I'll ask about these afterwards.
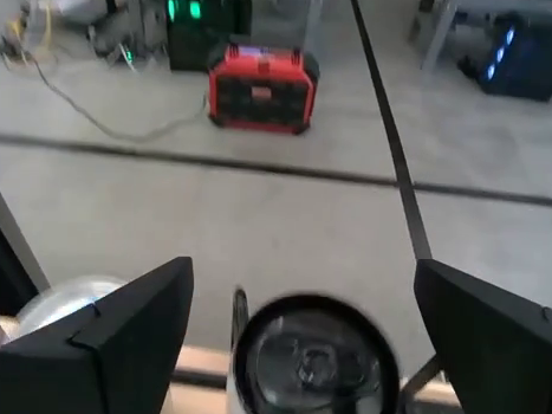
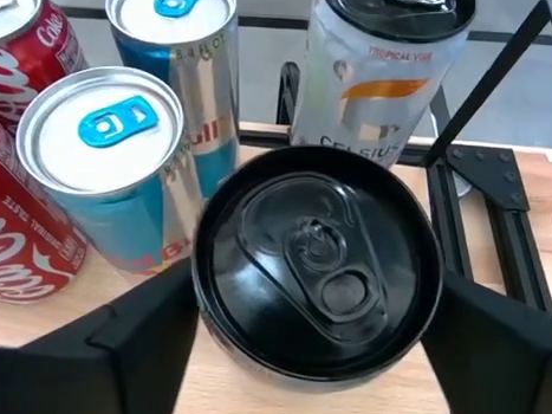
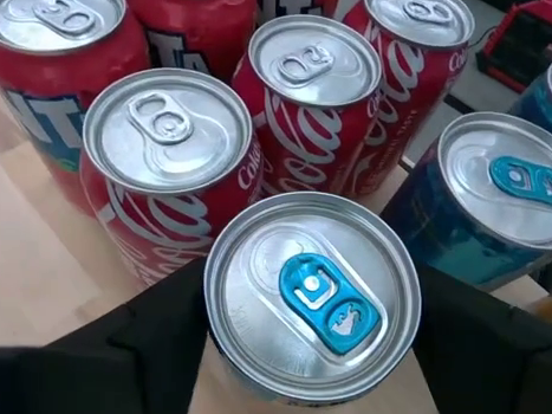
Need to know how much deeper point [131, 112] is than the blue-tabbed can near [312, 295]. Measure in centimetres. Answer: ~4 centimeters
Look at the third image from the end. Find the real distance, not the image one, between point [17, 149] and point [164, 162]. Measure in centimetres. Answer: ~68 centimeters
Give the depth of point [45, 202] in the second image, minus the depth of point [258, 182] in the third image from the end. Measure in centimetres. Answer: -151 centimeters
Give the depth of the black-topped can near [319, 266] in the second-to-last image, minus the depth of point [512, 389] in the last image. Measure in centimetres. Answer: 2 centimeters
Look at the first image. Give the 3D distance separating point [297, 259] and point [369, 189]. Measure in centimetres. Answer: ~54 centimeters
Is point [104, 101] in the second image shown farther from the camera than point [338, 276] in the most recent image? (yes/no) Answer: yes
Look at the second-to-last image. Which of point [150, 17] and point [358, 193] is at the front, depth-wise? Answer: point [358, 193]
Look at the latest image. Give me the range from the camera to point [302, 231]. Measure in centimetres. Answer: ~10 centimeters
